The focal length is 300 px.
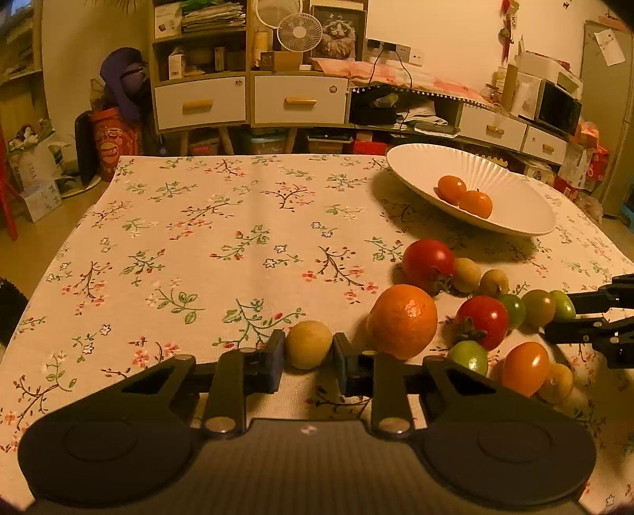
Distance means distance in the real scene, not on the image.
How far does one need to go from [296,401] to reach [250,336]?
0.158ft

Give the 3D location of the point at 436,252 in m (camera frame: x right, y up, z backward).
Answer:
(0.089, 0.013, -0.191)

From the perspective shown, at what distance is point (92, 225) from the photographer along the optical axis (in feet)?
0.812

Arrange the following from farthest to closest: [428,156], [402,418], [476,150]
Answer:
[476,150], [428,156], [402,418]

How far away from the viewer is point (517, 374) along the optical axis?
13.0cm

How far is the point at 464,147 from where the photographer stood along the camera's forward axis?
4.069 feet

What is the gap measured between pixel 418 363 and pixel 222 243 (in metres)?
0.170

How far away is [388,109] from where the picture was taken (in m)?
1.046

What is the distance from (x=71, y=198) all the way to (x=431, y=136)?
5.477 feet

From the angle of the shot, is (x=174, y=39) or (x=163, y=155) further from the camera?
(x=163, y=155)

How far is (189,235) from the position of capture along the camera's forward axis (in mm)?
237

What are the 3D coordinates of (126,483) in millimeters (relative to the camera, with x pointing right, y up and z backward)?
(-33, -39, -36)

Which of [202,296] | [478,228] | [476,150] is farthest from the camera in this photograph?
[476,150]

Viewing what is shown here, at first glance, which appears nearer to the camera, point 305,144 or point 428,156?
point 428,156

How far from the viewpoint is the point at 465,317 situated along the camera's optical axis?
0.522 ft

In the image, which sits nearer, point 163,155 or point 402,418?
point 402,418

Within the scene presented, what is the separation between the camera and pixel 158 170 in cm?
33.6

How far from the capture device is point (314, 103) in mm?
1017

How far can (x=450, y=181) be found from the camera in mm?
297

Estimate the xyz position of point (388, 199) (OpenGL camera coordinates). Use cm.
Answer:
(8.5, 7.7, -30.1)

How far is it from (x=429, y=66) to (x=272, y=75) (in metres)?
0.856

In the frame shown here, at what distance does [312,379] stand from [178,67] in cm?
119.8

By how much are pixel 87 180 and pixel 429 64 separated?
1.751 meters
